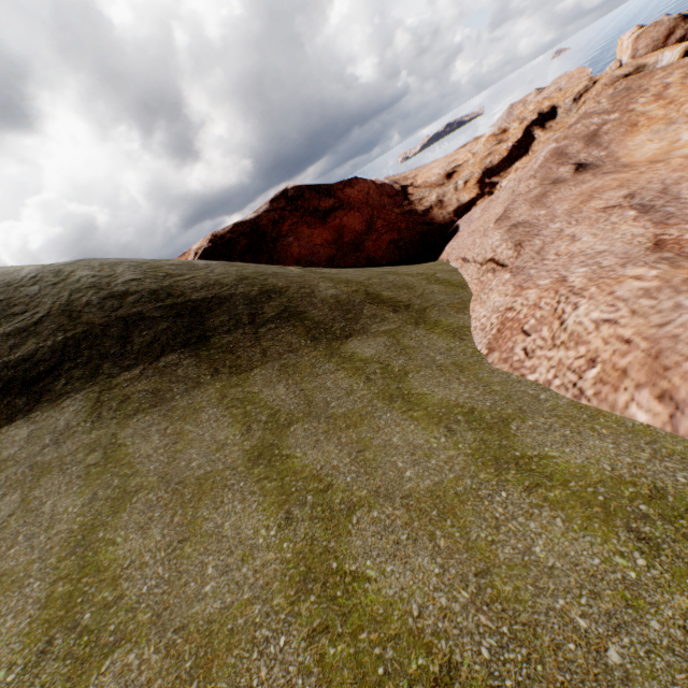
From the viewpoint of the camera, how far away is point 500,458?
534 cm

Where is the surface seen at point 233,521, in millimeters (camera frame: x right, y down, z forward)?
(-1740, 2810, 5434)

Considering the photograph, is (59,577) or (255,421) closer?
(59,577)

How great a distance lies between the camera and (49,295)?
523 inches

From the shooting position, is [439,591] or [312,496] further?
[312,496]

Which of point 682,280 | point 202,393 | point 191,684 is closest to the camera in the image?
point 191,684

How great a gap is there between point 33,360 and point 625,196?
1987 centimetres

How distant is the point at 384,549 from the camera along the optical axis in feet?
14.1

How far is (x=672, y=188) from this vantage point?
33.0 ft

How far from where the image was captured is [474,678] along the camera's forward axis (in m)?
2.86

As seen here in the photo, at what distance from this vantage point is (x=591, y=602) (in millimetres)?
3158

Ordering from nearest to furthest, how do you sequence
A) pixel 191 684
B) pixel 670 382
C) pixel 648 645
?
pixel 648 645 < pixel 191 684 < pixel 670 382

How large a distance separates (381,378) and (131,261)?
13436 mm

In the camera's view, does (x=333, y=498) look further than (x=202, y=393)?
No

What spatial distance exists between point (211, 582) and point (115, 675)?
117 centimetres

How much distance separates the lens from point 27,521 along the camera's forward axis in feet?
21.6

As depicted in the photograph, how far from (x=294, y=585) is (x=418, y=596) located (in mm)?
1485

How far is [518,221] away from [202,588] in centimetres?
1564

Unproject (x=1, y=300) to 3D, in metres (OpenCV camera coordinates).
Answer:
(-13.02, -1.66, 13.08)

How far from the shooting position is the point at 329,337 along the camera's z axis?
37.1ft

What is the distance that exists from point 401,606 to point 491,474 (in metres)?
2.30

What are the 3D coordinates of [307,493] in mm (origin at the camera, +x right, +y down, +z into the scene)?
(-590, 2456, 5633)

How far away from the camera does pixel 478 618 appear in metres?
3.28
